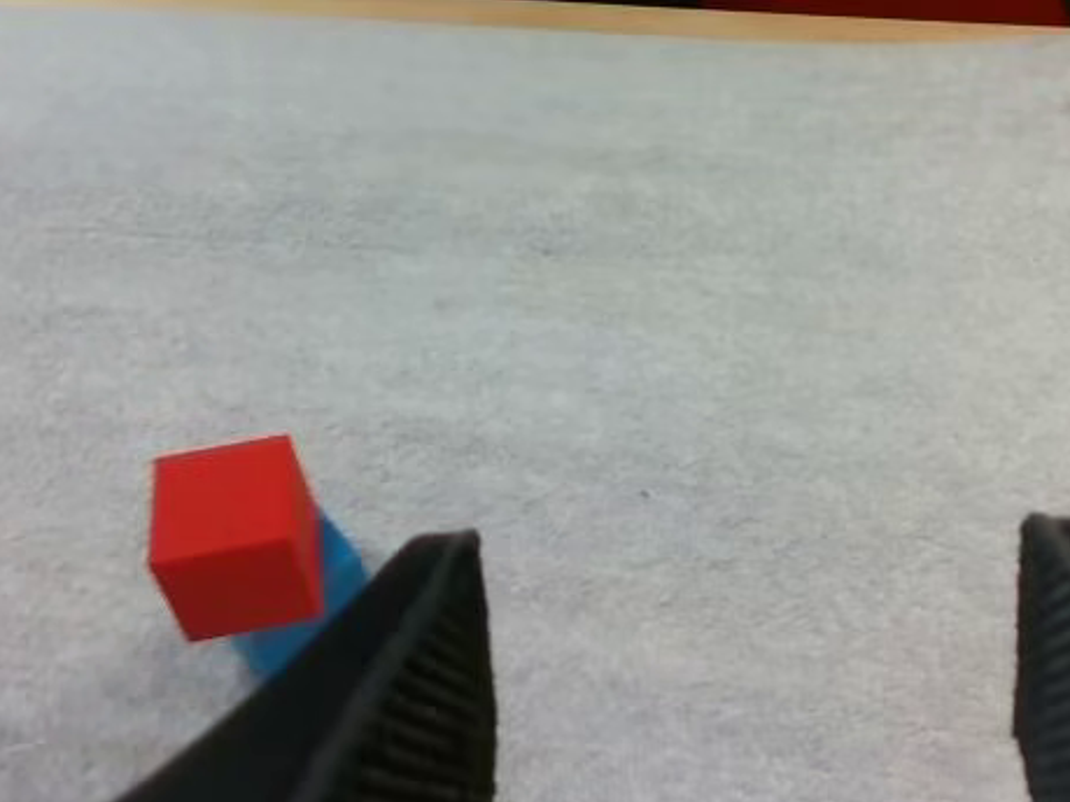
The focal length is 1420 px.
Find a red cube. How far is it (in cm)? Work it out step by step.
Pixel: (234, 535)
Opposite edges: (217, 447), (248, 631)
Size in the image = √((248 − 217)² + (631 − 447)²) = 187 px
Physical size ≈ 5.1 cm
Distance = focal length × physical size ÷ size in the image = 1420 × 5.1 ÷ 187 = 38.7 cm
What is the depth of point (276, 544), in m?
0.37
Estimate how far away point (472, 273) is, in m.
0.57
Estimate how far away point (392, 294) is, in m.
0.56
